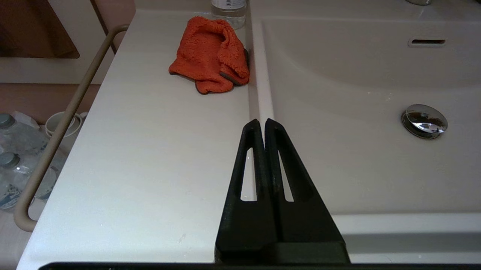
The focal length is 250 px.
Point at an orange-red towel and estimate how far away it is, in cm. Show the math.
Pixel: (211, 61)
Opposite edges: (201, 93), (229, 24)
Size in pixels = √((229 − 201)² + (93 − 24)²) = 74 px
Real size ≈ 10.5 cm
Distance = focal length × real size ÷ size in pixels = 250 × 10.5 ÷ 74 = 35.5 cm
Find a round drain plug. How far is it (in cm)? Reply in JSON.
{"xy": [425, 122], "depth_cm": 40.6}
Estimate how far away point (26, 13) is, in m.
0.468
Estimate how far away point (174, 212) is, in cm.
25.2
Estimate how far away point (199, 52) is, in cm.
36.1
